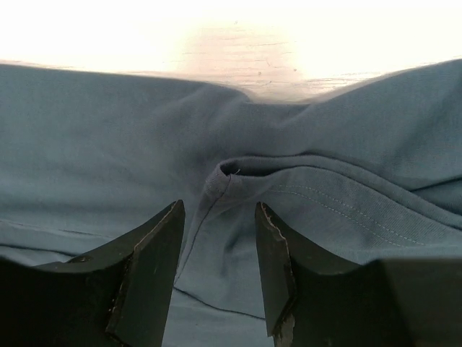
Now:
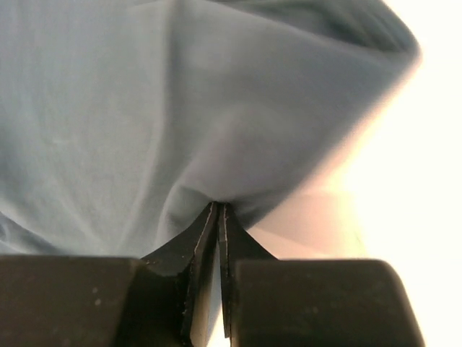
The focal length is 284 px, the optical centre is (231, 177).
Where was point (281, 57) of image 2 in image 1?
out of view
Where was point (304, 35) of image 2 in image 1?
out of view
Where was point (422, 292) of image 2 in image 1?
out of view
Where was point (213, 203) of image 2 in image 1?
moved
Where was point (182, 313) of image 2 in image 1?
on the gripper
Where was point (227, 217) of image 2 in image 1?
on the gripper
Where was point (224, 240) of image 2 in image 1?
on the gripper
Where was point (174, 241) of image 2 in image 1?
on the gripper
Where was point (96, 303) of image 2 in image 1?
on the gripper
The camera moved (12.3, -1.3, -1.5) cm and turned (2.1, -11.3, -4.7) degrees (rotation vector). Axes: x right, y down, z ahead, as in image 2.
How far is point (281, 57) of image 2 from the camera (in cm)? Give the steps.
Match in image 1: out of view, so can't triangulate
Estimated depth ≈ 11.6 cm
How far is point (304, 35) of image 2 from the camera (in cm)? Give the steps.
Match in image 1: out of view, so can't triangulate
Estimated depth ≈ 11.1 cm
